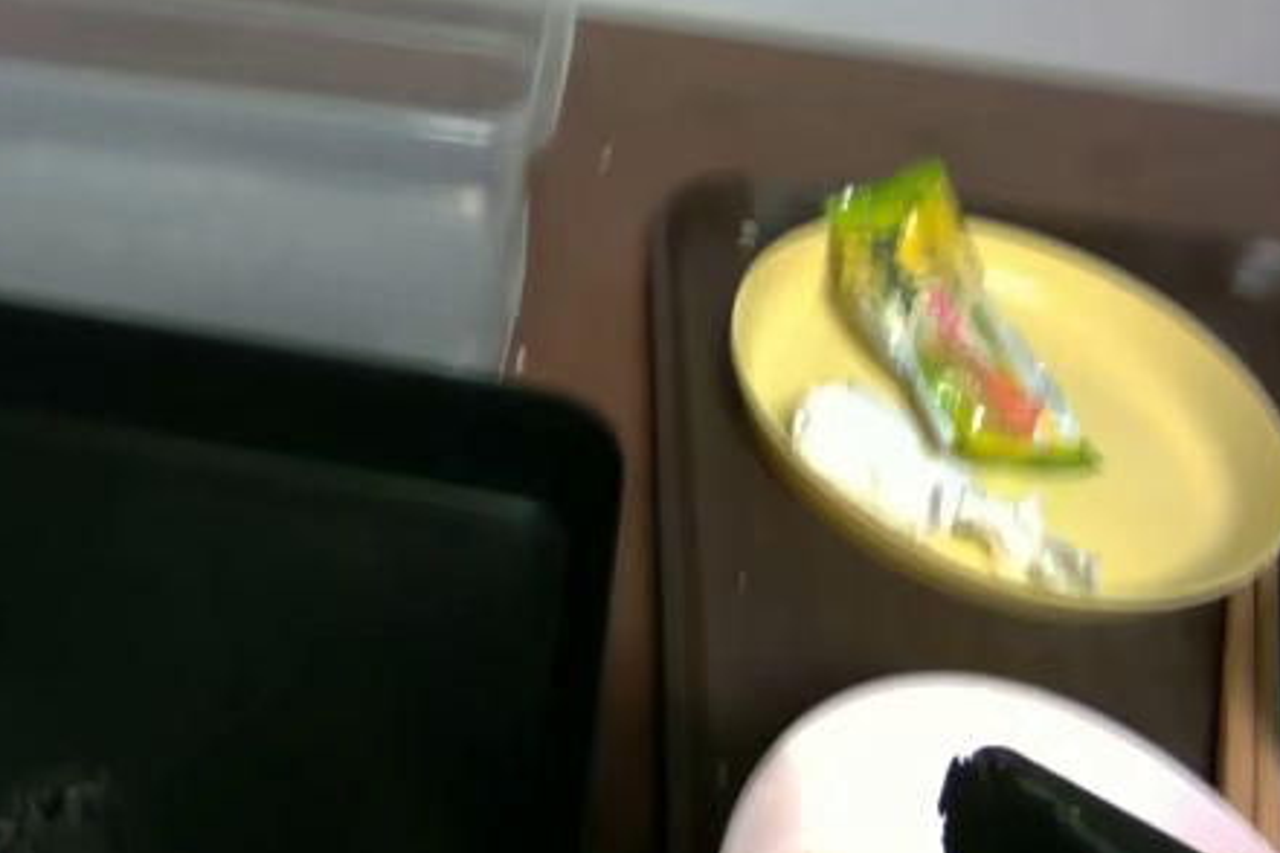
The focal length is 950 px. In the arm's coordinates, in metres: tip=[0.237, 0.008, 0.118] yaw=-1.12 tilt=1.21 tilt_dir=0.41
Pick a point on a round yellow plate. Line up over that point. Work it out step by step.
Round yellow plate: at (1182, 506)
Spot straight below the gripper: below the image
Error right in the image ≈ 0.228 m
Error up in the image ≈ 0.159 m
Image right, in the arm's axes = (cos(yaw), sin(yaw)) = (cos(-1.12), sin(-1.12)) = (0.436, -0.900)
Image up, in the arm's axes = (-sin(yaw), cos(yaw)) = (0.900, 0.436)
Move = error right · image right + error up · image up = 0.228 · (0.436, -0.900) + 0.159 · (0.900, 0.436) = (0.243, -0.136) m
Goal = tip + move = (0.237, 0.008) + (0.243, -0.136) = (0.480, -0.128) m
Length of the move = √(0.243² + (-0.136)²) = 0.278 m
Lined up before moving (within 0.02 m)? 0.278 ≥ 0.02, so no
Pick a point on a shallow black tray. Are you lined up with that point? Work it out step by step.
Shallow black tray: at (10, 541)
Spot straight below the gripper: below the image
Error right in the image ≈ -0.129 m
Error up in the image ≈ 0.121 m
Image right, in the arm's axes = (cos(yaw), sin(yaw)) = (cos(-1.12), sin(-1.12)) = (0.436, -0.900)
Image up, in the arm's axes = (-sin(yaw), cos(yaw)) = (0.900, 0.436)
Move = error right · image right + error up · image up = -0.129 · (0.436, -0.900) + 0.121 · (0.900, 0.436) = (0.053, 0.169) m
Goal = tip + move = (0.237, 0.008) + (0.053, 0.169) = (0.290, 0.177) m
Length of the move = √(0.053² + 0.169²) = 0.177 m
Lined up (within 0.02 m)? 0.177 ≥ 0.02, so no
